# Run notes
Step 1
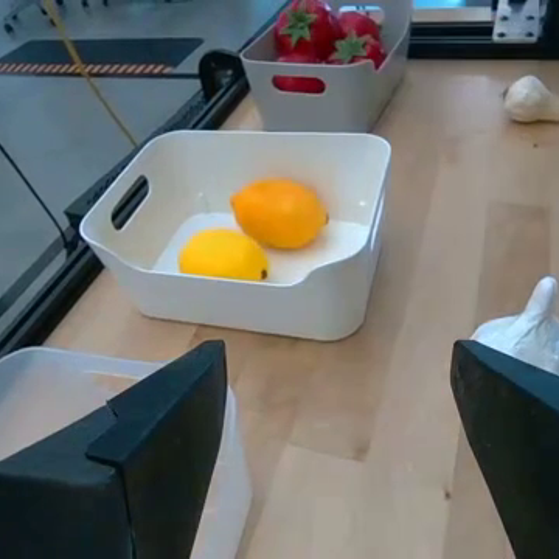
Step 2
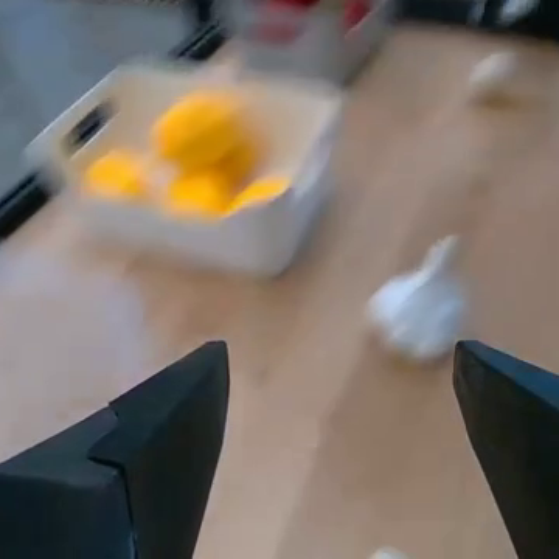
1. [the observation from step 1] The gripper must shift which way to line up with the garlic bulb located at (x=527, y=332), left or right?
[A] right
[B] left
A
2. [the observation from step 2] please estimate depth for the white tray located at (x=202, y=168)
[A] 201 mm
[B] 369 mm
B
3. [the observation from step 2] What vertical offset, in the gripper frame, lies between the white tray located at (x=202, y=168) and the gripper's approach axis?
Up 9 mm.
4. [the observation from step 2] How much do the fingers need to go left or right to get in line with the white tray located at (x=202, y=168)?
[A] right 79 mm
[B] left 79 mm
B
